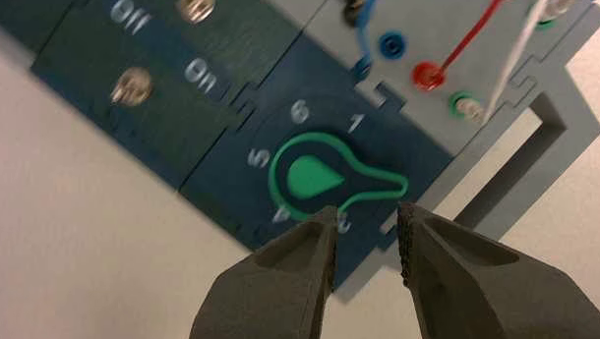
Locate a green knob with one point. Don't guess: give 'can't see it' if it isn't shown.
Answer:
(318,178)
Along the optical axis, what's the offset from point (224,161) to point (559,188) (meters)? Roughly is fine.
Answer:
~0.06 m
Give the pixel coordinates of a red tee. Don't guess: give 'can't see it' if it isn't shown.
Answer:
can't see it
